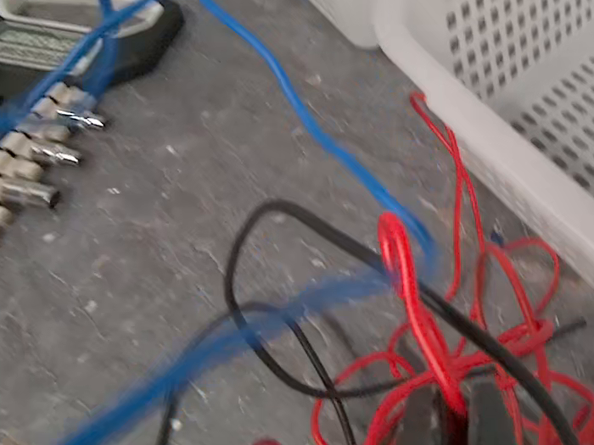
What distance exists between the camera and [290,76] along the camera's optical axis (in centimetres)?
36.9

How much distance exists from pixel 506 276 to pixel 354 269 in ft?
0.250

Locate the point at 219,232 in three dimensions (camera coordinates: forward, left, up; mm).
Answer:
(325, 36, -2)

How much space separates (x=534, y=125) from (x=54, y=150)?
0.872ft

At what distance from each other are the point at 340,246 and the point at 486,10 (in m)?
0.138

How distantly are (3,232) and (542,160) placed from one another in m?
0.278

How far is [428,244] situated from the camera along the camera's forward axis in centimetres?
29.7

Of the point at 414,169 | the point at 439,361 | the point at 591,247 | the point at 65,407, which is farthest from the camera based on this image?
the point at 414,169

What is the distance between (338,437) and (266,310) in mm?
65

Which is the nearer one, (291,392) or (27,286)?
(291,392)

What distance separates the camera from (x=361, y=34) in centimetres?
34.4

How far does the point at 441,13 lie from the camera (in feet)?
0.847

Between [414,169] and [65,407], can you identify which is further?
[414,169]

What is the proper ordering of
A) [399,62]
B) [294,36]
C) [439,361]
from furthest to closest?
[294,36] > [399,62] > [439,361]

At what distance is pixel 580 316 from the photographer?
0.263 metres

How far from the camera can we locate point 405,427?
3.64 inches

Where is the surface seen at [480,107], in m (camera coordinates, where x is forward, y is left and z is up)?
(0.202, -0.068, 0.039)

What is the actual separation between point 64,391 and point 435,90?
0.204m

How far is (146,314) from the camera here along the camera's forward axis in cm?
31.1

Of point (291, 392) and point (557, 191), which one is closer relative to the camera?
point (557, 191)

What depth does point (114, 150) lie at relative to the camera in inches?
14.29

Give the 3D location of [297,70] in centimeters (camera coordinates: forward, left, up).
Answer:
(37.0, -0.1, 9.1)

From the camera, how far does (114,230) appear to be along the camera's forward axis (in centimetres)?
33.7
